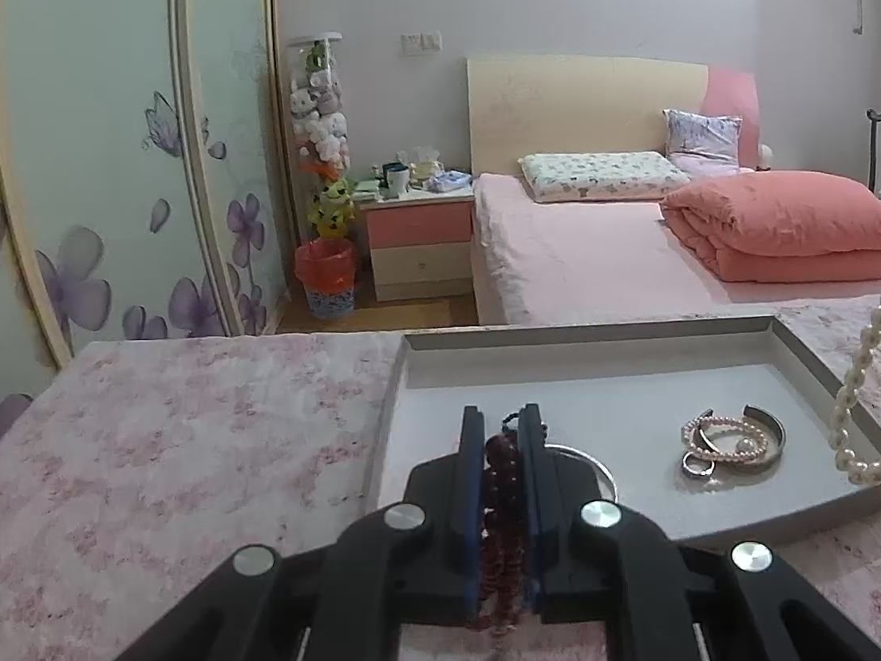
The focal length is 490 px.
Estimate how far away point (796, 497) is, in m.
0.25
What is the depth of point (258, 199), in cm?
180.5
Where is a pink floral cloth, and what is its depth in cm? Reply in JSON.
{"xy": [154, 459], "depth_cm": 28.5}
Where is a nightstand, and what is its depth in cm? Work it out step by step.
Pixel: (420, 232)
Edge pixels: (414, 190), (424, 298)
Span in pixels = √((424 − 414)² + (298 − 190)²) = 108 px
Real span ≈ 46.7 cm
Depth = focal length × real span ÷ span in pixels = 490 × 46.7 ÷ 108 = 211.9 cm
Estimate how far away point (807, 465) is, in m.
0.27
